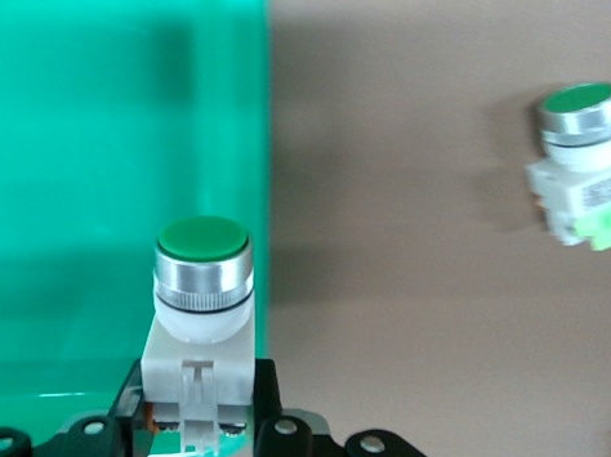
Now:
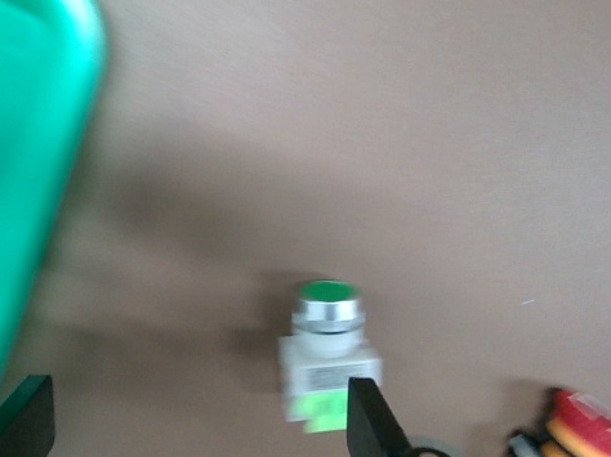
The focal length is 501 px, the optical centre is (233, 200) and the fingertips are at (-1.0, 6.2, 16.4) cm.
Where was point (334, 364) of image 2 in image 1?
out of view
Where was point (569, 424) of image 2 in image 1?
out of view
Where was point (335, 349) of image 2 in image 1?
out of view
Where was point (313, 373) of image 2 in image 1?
[592, 190]
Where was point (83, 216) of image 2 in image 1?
[278, 111]
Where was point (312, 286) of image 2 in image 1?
[556, 98]
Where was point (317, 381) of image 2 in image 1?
[599, 196]
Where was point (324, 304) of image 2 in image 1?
[584, 112]
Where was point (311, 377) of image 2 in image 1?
[589, 195]
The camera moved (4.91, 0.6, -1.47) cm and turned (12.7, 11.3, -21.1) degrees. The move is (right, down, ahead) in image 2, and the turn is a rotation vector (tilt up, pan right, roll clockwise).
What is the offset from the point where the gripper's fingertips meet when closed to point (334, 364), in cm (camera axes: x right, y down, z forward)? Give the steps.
Same point in image 1: out of view, so can't triangulate
Depth by eye ≈ 22.4 cm
Right of the camera = (x - centre x) × depth / focal length = (334 - 233) × 22.4 / 501 = 4.5 cm
Down from the camera = (y - centre y) × depth / focal length = (364 - 200) × 22.4 / 501 = 7.3 cm
Offset = (right, down, depth) - fingertips = (4.5, 7.3, 22.4) - (-1.0, 6.2, 16.4) = (5.5, 1.1, 6.0) cm
Would the fingertips close on that exact spot? no
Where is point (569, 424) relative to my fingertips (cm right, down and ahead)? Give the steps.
Same point in image 1: out of view, so can't triangulate
Depth by eye ≈ 25.6 cm
Right of the camera ≈ 17.4 cm
Down from the camera ≈ 11.6 cm
Offset = (right, down, depth) - fingertips = (17.4, 11.6, 25.6) - (-1.0, 6.2, 16.4) = (18.4, 5.4, 9.2) cm
Would the fingertips close on that exact spot? no
